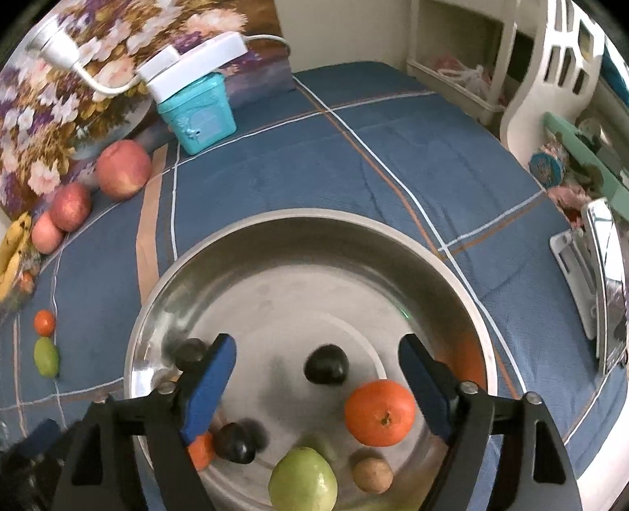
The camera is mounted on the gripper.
Measured from the camera, is the steel basin @ (275, 222) farther than the walnut-like brown fruit @ (373, 475)?
=> yes
depth of the spot at pixel (400, 314)
(Unit: millimeters) Digits only.
=> 155
Depth estimate for the spot at pixel (198, 232), please. (Unit: millimeters) Digits only.
=> 202
distance camera the tangerine @ (380, 412)
(Unit: millimeters) Digits only.
=> 104
Can you tell how far the green guava @ (303, 484) is from the camera in millimeters? Digits only.
=> 88
